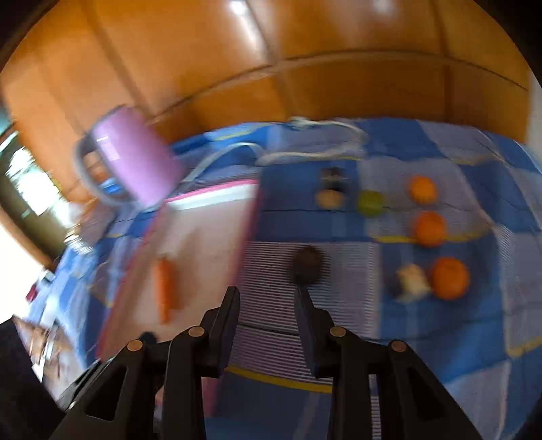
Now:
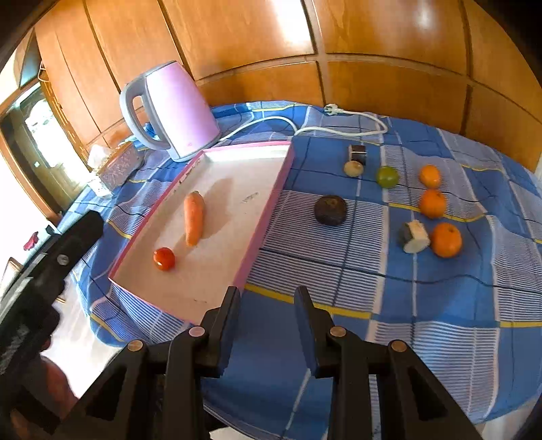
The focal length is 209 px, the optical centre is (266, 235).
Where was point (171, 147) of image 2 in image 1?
[134, 199]
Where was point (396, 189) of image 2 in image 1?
[383, 215]
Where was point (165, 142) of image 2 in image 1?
[127, 196]
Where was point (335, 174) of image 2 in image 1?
[310, 209]
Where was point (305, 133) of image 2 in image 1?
[272, 160]
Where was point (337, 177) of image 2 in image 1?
[312, 213]
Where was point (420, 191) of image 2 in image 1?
[412, 213]
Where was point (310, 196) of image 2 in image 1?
[284, 246]
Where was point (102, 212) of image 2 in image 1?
[86, 271]
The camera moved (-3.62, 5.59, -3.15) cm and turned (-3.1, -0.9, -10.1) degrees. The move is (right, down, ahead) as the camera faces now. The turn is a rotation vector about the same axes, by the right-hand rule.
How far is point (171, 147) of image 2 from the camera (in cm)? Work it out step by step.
Same point in image 1: (134, 199)
Lens distortion: too large to triangulate
Estimated depth ≈ 40.5 cm
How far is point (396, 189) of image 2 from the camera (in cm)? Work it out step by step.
Same point in image 1: (383, 215)
Lens distortion: too large to triangulate
Estimated depth ≈ 24.9 cm
